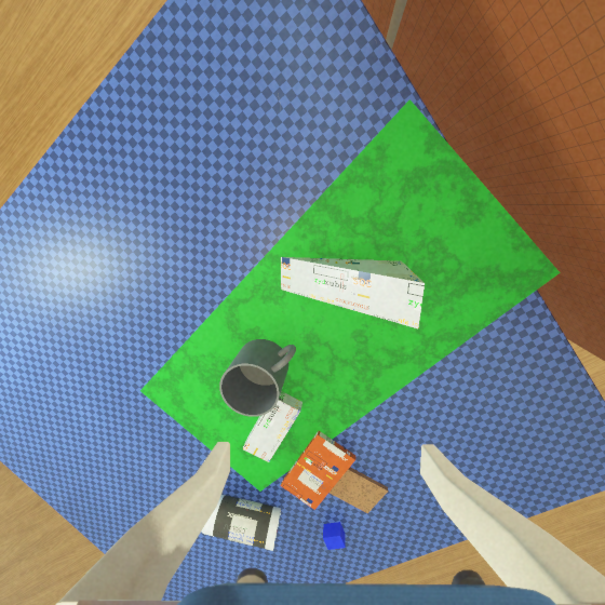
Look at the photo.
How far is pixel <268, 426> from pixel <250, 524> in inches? 7.9
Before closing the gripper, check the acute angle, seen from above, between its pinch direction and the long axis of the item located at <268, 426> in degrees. 64
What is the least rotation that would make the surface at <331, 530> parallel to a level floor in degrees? 89
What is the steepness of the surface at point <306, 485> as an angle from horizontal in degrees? 8
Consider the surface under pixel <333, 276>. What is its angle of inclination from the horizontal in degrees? 37
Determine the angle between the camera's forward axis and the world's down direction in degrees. 19
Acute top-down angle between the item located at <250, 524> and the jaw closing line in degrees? 8
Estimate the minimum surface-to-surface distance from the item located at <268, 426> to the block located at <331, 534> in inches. 7.7
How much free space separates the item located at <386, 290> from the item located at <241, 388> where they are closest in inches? 3.0
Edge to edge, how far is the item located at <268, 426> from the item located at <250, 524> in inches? 4.5
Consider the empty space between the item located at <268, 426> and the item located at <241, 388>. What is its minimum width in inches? 0.3
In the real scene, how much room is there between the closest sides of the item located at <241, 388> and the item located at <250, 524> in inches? 9.9
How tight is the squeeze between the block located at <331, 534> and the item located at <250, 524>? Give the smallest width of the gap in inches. 3.5
